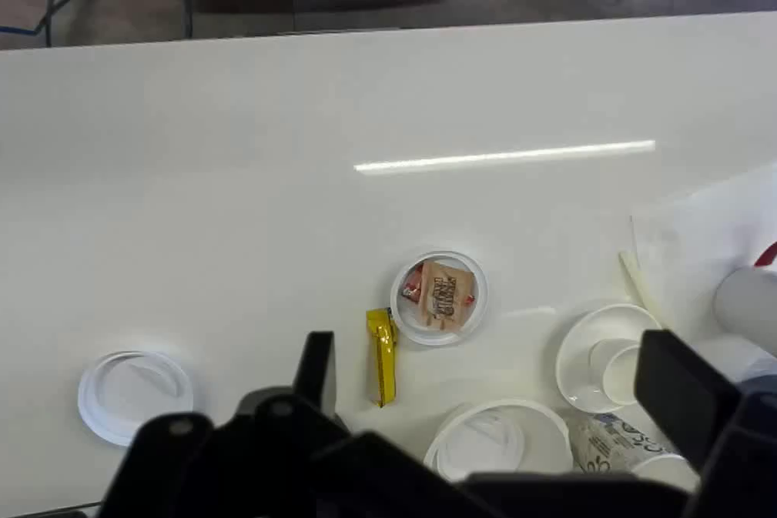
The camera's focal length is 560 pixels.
**Grasp planning: width of the cup lid seen at (409,319)? Report lengths in mm.**
around 91mm

**Distance from the yellow packet seen at (384,360) to the brown paper sachet seen at (447,296)? Report lengths in mm.**
around 83mm

**From where this photo was taken, how far away is the yellow packet seen at (384,360)? Report lengths in mm.**
around 523mm

